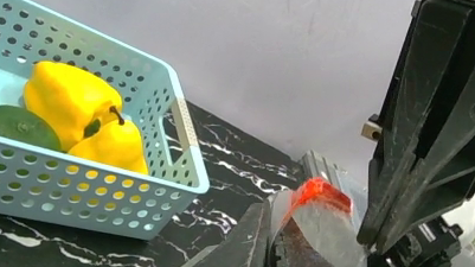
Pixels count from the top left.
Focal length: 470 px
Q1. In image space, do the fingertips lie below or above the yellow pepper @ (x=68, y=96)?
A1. below

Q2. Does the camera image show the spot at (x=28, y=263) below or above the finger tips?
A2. below

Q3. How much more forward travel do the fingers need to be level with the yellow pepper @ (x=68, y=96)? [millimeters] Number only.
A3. 229

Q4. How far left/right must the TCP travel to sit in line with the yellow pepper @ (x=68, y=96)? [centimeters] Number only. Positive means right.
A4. -18.7

